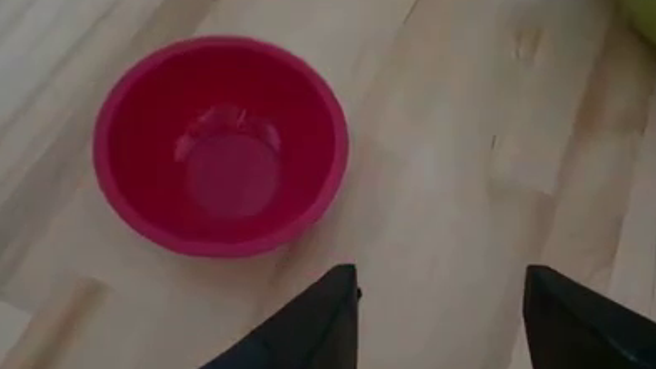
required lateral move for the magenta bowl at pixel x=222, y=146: left
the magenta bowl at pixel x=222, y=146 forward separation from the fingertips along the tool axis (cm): 19
